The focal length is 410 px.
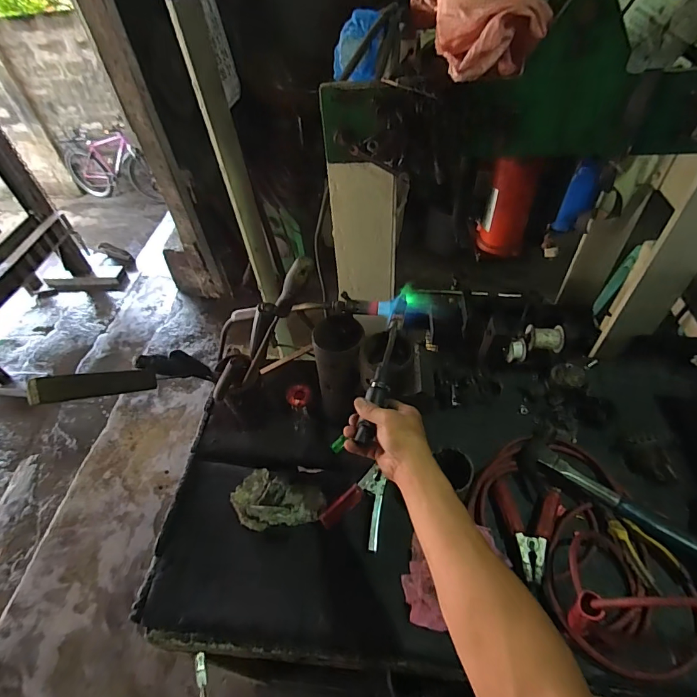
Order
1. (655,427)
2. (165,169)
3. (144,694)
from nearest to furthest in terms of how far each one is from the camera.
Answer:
(655,427) < (144,694) < (165,169)

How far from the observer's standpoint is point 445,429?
2.740 feet

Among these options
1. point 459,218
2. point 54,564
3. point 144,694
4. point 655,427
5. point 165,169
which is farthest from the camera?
point 165,169

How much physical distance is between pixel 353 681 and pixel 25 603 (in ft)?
3.967

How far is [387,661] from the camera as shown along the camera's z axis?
614mm

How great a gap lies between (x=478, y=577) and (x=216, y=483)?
0.535 metres

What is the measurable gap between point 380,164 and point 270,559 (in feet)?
2.369

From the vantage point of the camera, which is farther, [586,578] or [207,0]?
[207,0]

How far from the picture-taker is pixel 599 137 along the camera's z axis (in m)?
0.679

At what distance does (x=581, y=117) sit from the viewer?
658mm

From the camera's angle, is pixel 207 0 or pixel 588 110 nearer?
pixel 588 110

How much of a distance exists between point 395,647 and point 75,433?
7.519ft

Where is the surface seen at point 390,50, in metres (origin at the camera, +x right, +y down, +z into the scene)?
(0.070, -0.497, 0.676)

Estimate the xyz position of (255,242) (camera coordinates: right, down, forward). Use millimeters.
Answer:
(-159, -181, 690)

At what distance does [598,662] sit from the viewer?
0.555 meters

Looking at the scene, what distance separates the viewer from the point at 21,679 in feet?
4.323

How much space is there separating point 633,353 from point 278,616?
0.883m

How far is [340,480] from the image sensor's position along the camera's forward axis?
0.766 m

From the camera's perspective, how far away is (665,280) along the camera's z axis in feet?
2.885

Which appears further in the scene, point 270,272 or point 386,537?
point 270,272

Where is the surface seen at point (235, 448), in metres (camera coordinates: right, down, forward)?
(-0.231, 0.203, 0.827)

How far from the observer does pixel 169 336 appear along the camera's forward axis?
2332 millimetres

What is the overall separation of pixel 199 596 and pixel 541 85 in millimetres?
971
